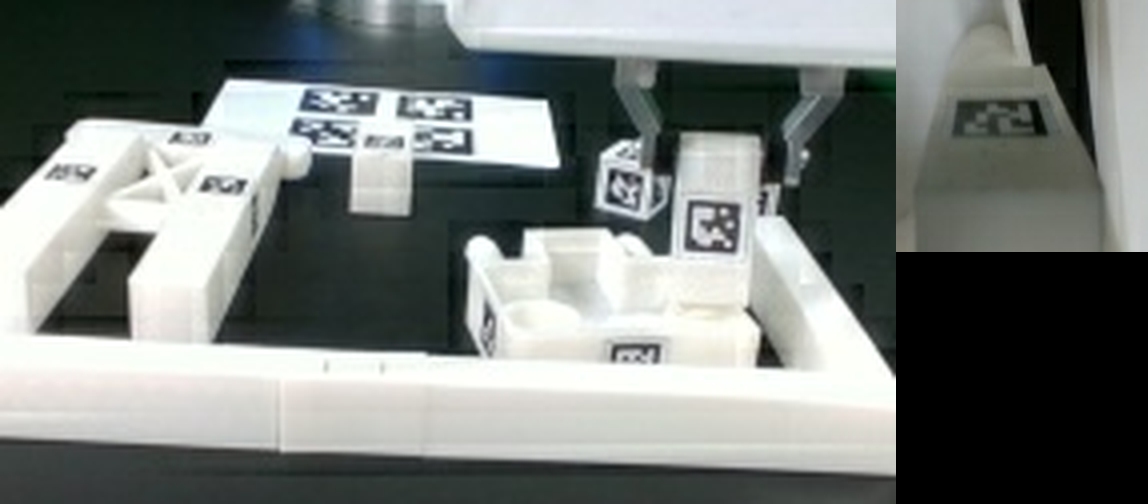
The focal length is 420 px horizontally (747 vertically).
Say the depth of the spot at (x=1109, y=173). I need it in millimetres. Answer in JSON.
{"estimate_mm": 152}
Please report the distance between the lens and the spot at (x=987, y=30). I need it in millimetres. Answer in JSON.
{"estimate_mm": 151}
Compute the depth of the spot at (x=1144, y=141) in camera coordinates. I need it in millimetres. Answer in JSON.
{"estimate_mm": 144}
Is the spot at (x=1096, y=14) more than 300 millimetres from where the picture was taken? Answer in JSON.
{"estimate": false}
